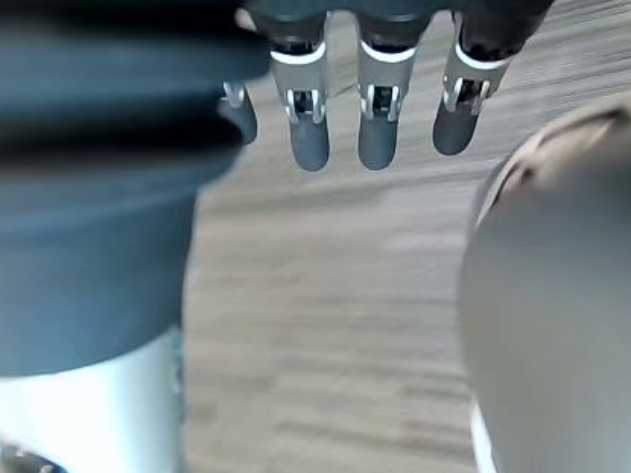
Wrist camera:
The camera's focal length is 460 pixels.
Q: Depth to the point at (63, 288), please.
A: 65 mm
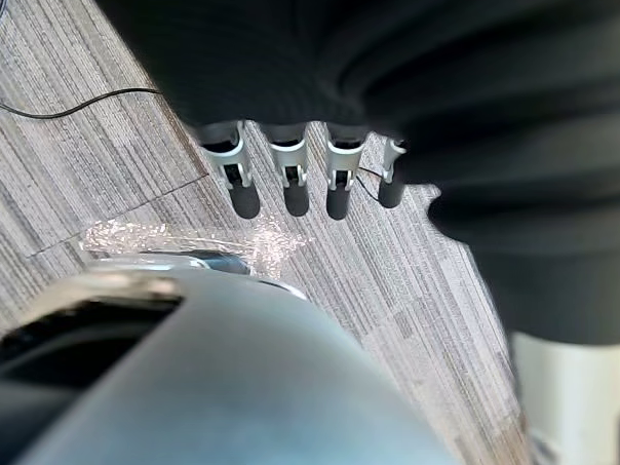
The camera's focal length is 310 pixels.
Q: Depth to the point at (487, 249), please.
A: 63 mm
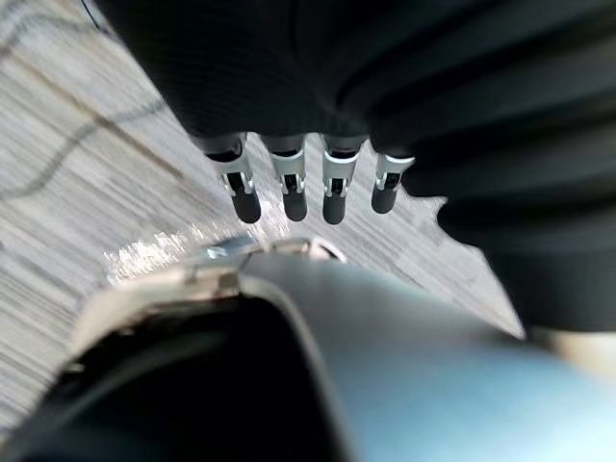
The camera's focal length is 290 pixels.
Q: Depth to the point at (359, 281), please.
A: 163 mm
